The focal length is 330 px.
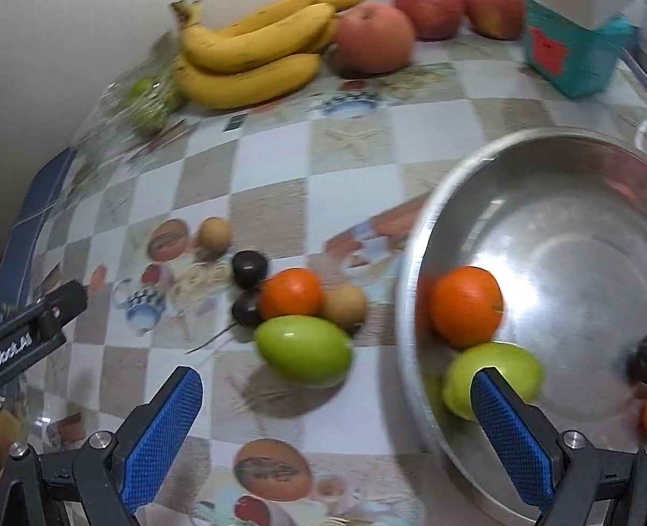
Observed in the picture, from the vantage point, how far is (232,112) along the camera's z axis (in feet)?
1.02

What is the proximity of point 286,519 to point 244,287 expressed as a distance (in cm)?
14.8

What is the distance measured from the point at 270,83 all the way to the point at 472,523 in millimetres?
367

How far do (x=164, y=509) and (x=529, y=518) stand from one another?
23.5cm

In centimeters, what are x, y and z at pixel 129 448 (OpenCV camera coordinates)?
(-4.8, 4.4, 6.1)

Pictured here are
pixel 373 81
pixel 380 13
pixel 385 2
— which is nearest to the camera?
pixel 380 13

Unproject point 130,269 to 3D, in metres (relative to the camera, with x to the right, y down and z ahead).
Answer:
(-0.180, 0.004, 0.271)

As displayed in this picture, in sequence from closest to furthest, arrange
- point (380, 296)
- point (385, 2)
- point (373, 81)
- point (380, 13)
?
point (380, 296) → point (380, 13) → point (373, 81) → point (385, 2)

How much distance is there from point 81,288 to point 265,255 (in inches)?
4.72

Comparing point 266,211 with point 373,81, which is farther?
point 373,81

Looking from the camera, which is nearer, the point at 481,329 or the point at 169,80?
the point at 481,329

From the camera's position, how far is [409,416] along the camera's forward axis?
0.521 feet

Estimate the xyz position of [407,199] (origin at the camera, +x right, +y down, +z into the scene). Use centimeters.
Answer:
(5.4, -4.2, 20.8)

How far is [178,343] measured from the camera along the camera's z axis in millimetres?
223

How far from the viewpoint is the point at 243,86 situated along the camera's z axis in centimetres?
28.1

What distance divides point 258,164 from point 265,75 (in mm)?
96

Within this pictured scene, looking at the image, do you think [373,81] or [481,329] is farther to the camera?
[373,81]

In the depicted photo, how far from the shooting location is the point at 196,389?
101 millimetres

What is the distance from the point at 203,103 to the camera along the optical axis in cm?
30.5

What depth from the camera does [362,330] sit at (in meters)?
0.19

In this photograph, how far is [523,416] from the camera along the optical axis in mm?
71

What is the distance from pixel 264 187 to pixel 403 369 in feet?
0.56

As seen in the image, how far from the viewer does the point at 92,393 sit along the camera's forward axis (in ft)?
0.77
